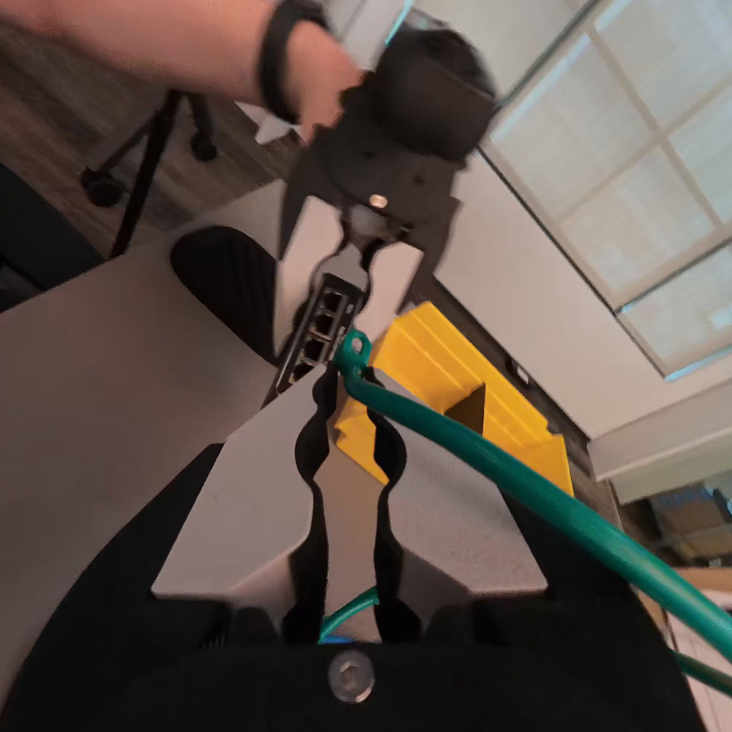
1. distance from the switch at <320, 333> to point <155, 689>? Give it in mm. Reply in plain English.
The Euclidean distance from the switch at <320, 333> to point <155, 689> measures 200 mm.
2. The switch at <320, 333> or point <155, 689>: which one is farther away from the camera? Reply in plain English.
From the camera's viewpoint, the farther of the switch at <320, 333> and point <155, 689> is the switch at <320, 333>.
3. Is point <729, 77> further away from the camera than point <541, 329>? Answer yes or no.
no
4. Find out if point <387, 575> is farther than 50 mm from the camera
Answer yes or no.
yes
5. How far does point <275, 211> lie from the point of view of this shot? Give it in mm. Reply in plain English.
In this image, the depth of point <275, 211> is roughly 586 mm.
